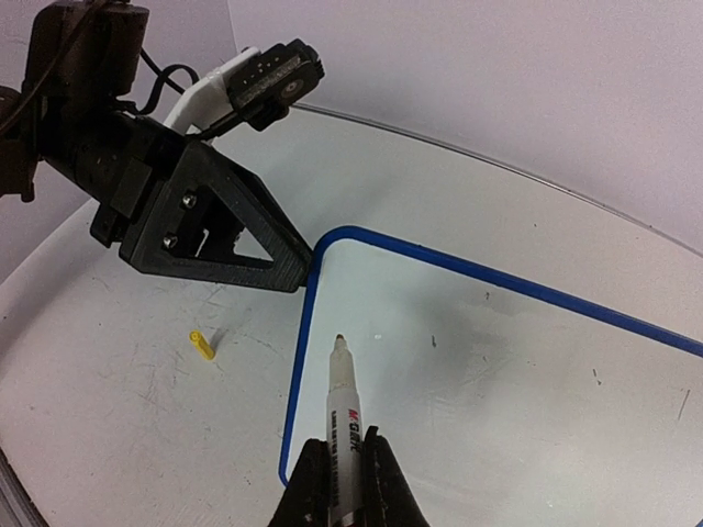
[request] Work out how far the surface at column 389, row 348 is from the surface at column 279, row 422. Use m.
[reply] About 0.177m
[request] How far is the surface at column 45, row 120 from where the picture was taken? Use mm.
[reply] About 167mm
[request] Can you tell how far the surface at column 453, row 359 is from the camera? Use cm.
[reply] About 17.3cm
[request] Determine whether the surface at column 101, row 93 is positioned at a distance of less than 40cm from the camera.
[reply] Yes
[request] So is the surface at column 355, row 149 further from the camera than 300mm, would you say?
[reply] Yes
